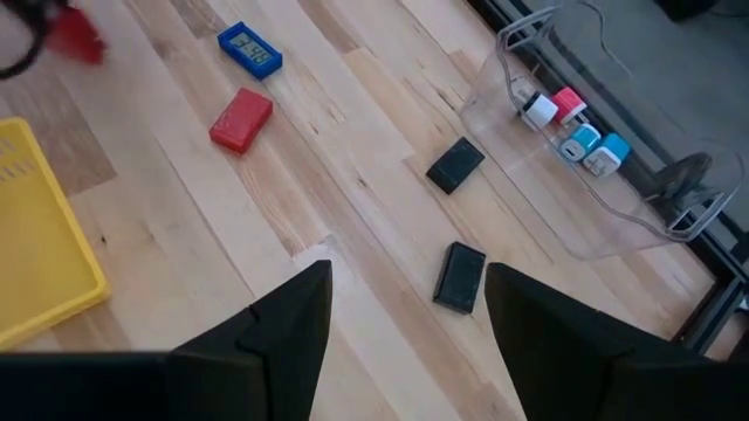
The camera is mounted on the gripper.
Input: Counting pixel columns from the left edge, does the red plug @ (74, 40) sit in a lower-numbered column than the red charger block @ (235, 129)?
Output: Yes.
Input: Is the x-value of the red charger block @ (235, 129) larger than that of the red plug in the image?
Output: Yes.
